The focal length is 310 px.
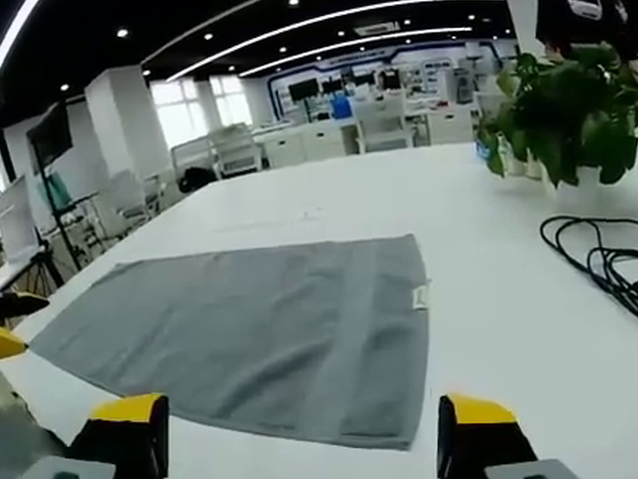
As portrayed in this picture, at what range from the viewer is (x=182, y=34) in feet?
11.791

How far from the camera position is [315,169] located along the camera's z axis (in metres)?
1.090

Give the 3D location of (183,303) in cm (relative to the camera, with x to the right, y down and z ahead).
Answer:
(-20.8, 9.8, 43.9)

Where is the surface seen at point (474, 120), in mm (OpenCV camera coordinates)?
(1392, -1065, 2364)

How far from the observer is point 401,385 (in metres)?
0.238

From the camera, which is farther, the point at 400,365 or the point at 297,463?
the point at 400,365

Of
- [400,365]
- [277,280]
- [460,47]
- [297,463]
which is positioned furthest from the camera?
[460,47]

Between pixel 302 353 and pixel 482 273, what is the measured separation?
0.241 m

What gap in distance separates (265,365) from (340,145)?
2741 millimetres

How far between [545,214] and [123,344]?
71.9cm

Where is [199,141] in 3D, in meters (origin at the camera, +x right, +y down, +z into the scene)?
(-1.249, -1.070, 3.025)

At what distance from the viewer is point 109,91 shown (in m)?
3.449

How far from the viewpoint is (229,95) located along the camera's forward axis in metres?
6.182

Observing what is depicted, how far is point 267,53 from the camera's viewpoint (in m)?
5.934

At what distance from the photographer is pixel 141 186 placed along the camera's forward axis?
3.252 meters

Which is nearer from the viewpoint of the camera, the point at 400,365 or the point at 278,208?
the point at 400,365

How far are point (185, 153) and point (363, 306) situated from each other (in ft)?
10.616

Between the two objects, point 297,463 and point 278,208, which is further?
point 278,208

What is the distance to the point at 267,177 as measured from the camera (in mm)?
1159

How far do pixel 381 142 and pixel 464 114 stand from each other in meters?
0.835

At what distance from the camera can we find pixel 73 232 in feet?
6.216

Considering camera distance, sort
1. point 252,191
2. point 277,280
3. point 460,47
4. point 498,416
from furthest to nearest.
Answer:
point 460,47, point 252,191, point 277,280, point 498,416

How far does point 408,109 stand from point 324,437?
2.996 metres
